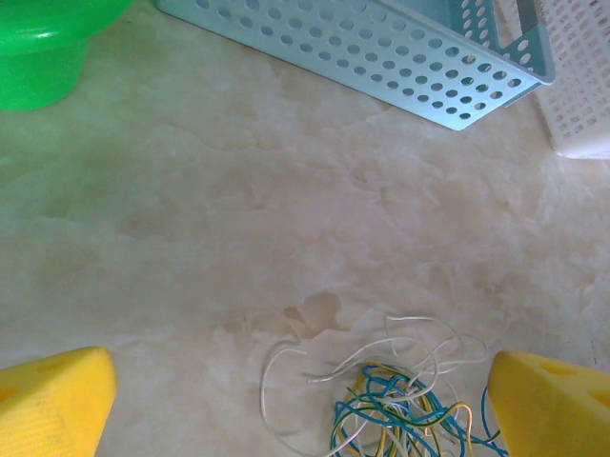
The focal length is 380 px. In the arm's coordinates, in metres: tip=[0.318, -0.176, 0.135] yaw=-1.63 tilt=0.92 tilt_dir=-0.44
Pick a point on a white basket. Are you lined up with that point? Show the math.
White basket: pixel (575, 105)
Where the gripper would land if lowered straight down: (201, 373)
Error right in the picture ≈ 0.326 m
Error up in the picture ≈ 0.246 m
Picture right, in the arm's axes = (cos(yaw), sin(yaw)) = (cos(-1.63), sin(-1.63)) = (-0.059, -0.998)
Picture up, in the arm's axes = (-sin(yaw), cos(yaw)) = (0.998, -0.059)
Move = error right × picture right + error up × picture up = 0.326 × (-0.059, -0.998) + 0.246 × (0.998, -0.059) = (0.226, -0.340) m
New position = tip + move = (0.318, -0.176) + (0.226, -0.340) = (0.544, -0.516) m
Length of the move = √(0.226² + (-0.340)²) = 0.408 m
Lined up (within 0.02 m)? 0.408 ≥ 0.02, so no
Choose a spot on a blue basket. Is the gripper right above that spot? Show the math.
Blue basket: pixel (429, 57)
Where the gripper would land if lowered straight down: (201, 373)
Error right in the picture ≈ 0.123 m
Error up in the picture ≈ 0.206 m
Picture right, in the arm's axes = (cos(yaw), sin(yaw)) = (cos(-1.63), sin(-1.63)) = (-0.059, -0.998)
Picture up, in the arm's axes = (-sin(yaw), cos(yaw)) = (0.998, -0.059)
Move = error right × picture right + error up × picture up = 0.123 × (-0.059, -0.998) + 0.206 × (0.998, -0.059) = (0.198, -0.135) m
New position = tip + move = (0.318, -0.176) + (0.198, -0.135) = (0.516, -0.311) m
Length of the move = √(0.198² + (-0.135)²) = 0.240 m
Lined up (within 0.02 m)? 0.240 ≥ 0.02, so no
